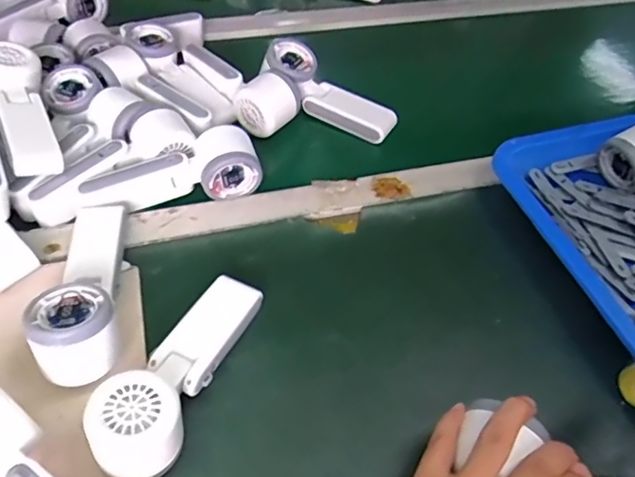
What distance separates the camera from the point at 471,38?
830 millimetres

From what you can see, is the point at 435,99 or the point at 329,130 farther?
the point at 435,99

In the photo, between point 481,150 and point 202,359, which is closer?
point 202,359

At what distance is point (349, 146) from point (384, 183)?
90 millimetres

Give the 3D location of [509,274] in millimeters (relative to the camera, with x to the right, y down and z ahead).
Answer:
(170, 32, 480)

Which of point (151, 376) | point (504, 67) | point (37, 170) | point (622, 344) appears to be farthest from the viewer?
point (504, 67)

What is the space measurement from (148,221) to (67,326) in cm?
15.3

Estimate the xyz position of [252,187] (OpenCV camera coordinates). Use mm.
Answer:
(-64, -50, 532)

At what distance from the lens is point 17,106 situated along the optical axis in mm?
508

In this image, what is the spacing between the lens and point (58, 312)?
0.382 meters

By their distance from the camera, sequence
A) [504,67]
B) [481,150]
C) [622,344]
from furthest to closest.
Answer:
[481,150], [504,67], [622,344]

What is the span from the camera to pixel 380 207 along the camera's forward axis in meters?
0.535

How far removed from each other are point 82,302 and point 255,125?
0.281 meters

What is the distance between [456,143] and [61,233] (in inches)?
30.79

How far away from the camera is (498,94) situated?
0.890 metres

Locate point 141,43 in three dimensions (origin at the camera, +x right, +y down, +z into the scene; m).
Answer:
(-0.207, -0.229, 0.638)

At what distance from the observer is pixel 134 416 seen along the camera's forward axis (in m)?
0.336

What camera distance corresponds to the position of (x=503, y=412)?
0.328 metres

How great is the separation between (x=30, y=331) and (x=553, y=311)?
15.72 inches

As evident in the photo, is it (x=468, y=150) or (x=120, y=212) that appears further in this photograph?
(x=468, y=150)

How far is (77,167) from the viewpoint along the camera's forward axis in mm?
497

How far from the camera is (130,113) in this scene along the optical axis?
544 millimetres

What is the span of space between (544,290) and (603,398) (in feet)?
0.308
